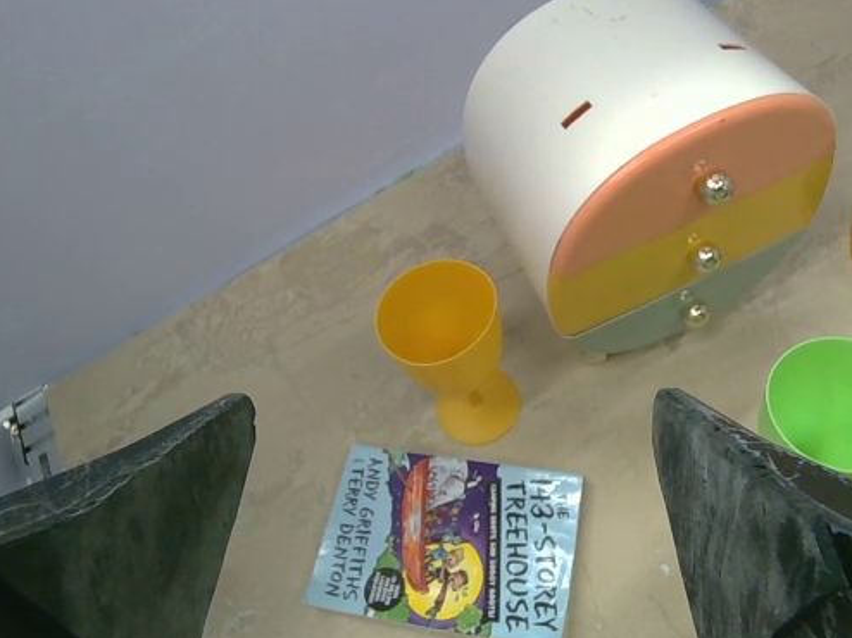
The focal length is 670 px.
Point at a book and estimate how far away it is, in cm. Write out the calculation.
Position in the image: (451, 545)
Edge pixels: (328, 524), (573, 565)
Size in pixels = √((573 - 328)² + (565 - 524)²) = 248 px
Physical size ≈ 19.7 cm
Distance from the camera = focal length × physical size / size in pixels = 670 × 19.7 / 248 = 53.2 cm
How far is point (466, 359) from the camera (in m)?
0.450
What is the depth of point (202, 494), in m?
0.120
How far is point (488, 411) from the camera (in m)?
0.584
